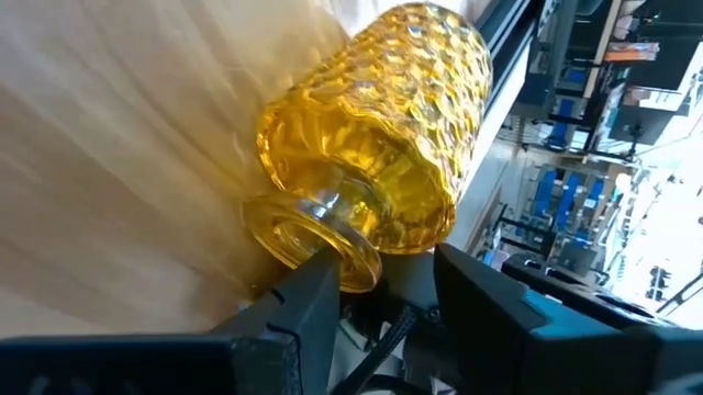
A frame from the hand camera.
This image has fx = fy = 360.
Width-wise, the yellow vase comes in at seven centimetres.
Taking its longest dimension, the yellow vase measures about eleven centimetres.
